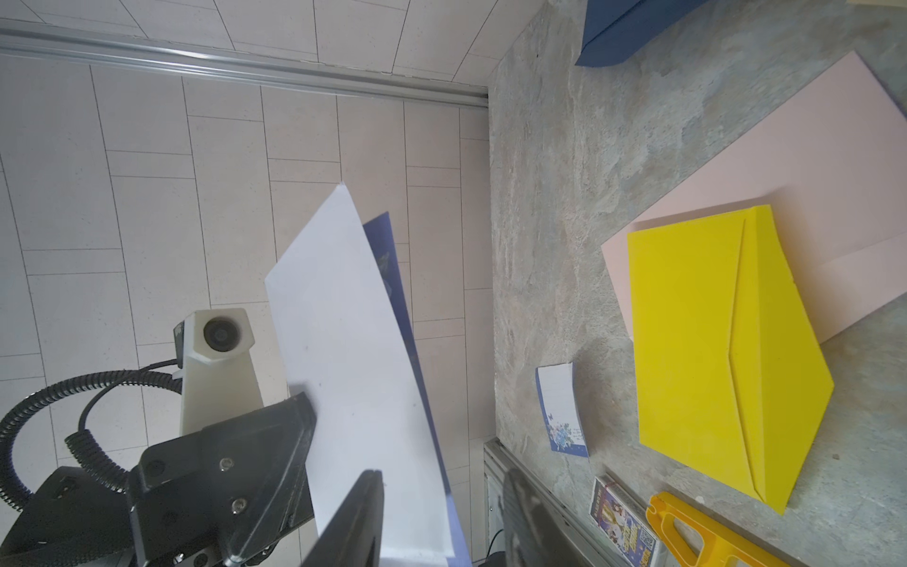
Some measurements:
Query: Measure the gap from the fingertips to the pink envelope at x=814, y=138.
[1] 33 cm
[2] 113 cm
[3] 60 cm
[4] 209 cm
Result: 1
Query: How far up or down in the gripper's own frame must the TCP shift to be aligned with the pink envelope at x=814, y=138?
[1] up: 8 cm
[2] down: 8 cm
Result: 1
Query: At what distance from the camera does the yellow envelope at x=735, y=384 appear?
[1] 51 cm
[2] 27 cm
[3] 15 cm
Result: 2
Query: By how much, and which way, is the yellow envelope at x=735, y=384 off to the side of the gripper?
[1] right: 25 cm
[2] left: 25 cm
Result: 1
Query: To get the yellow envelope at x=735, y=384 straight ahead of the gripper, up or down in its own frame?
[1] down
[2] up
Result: 1
